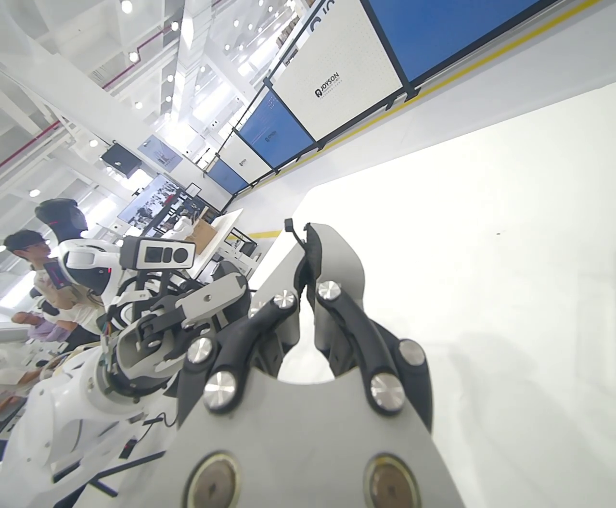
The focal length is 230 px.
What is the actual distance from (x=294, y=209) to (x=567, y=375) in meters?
2.41

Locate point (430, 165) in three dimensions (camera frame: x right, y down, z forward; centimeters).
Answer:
(21.9, -14.2, 40.3)

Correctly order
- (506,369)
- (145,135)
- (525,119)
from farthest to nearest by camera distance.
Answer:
(145,135) > (525,119) > (506,369)

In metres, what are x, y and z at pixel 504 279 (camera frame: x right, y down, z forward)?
(0.198, 0.038, 0.224)

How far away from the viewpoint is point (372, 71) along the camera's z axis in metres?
2.08

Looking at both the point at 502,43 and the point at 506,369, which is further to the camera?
the point at 502,43

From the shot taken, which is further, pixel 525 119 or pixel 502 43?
pixel 502 43

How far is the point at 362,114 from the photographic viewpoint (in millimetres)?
2468

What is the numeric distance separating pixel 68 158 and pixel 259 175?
3.80m

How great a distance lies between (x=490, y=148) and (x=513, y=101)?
1.43 metres

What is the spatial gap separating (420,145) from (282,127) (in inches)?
82.99

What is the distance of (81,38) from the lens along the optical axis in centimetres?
359.6

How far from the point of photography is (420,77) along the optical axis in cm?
197.3

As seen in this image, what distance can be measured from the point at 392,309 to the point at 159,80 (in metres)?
6.38

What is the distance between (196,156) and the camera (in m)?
5.07

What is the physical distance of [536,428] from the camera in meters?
0.16

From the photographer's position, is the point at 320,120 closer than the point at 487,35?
No

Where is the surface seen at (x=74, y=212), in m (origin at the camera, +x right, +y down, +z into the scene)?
(-1.501, -0.186, 1.335)

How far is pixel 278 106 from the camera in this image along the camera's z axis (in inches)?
110.53

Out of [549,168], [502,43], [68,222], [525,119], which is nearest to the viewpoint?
[549,168]

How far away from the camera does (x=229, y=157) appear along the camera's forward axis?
414.5 centimetres

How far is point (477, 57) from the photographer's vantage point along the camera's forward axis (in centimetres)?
170.1

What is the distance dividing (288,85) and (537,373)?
307.3cm
